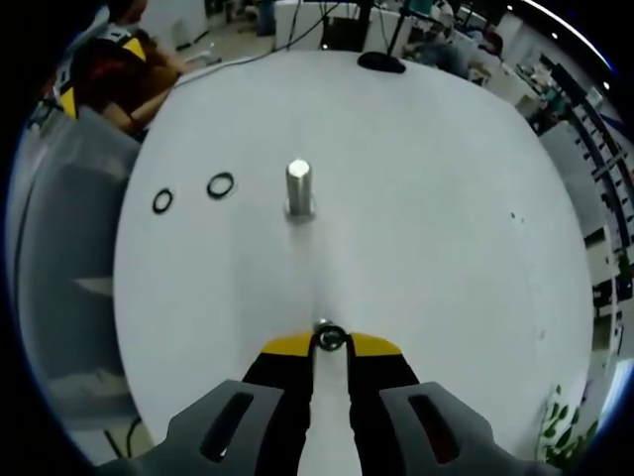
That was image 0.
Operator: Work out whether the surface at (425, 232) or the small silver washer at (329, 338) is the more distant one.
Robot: surface at (425, 232)
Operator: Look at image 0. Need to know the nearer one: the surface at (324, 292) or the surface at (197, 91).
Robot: surface at (324, 292)
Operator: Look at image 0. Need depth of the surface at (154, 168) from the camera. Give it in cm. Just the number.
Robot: 20.9
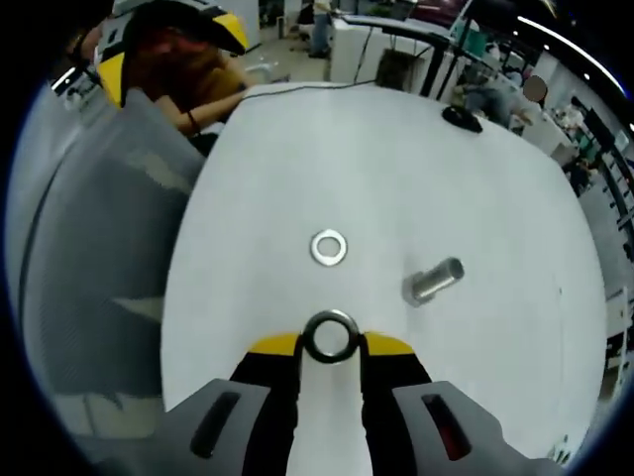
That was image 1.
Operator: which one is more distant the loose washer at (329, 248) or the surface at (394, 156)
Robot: surface at (394, 156)
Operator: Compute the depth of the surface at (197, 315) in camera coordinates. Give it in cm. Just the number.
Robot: 16.1
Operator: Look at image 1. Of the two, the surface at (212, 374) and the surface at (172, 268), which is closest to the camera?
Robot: surface at (212, 374)
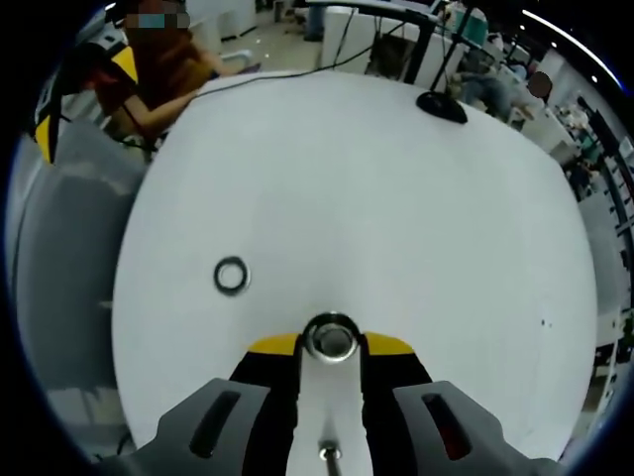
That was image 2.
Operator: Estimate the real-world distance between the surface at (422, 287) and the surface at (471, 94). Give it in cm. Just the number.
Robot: 203.4
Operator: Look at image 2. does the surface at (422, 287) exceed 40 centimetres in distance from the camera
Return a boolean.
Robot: False
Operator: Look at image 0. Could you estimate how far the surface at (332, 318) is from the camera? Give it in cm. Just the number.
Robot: 17.6
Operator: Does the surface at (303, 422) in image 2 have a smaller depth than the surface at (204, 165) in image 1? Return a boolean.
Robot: True
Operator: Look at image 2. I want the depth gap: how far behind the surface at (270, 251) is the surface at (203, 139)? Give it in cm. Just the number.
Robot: 4.6
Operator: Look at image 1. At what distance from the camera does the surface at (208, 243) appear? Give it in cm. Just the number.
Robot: 19.2
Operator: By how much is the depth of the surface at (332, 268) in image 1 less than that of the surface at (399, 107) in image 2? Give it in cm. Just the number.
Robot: 9.2
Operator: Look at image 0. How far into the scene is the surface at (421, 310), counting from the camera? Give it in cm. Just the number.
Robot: 18.4
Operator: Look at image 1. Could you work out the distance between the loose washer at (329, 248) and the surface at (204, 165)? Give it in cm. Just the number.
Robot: 20.6
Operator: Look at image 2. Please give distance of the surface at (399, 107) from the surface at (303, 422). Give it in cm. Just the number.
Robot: 42.8
